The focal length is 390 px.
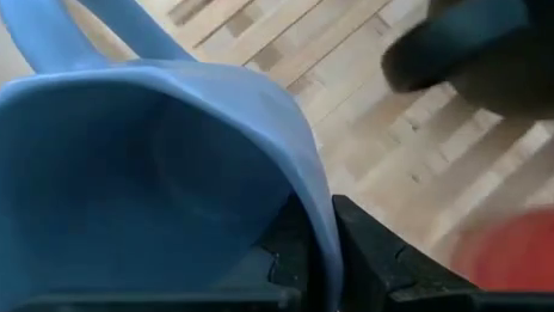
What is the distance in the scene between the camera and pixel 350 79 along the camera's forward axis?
1.186ft

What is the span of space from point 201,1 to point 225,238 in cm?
30.7

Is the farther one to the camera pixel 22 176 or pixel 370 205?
pixel 370 205

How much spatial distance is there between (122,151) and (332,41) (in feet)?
0.917

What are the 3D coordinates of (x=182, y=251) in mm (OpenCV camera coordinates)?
(-32, 33, 133)

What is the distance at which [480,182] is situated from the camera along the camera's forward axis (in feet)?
1.127

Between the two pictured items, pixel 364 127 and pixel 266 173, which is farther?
pixel 364 127

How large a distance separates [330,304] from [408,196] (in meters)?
0.289

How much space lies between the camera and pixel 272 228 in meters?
0.082

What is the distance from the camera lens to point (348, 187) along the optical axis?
35.0cm

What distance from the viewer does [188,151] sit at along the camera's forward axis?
13.0cm

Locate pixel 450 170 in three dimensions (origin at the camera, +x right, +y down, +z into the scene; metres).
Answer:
(0.158, 0.013, 0.348)

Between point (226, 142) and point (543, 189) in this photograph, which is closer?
point (226, 142)

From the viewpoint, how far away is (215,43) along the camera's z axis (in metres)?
0.377

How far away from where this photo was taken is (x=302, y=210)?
0.091 meters

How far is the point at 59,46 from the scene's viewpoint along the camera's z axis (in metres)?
0.088

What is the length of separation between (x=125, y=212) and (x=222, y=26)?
283mm
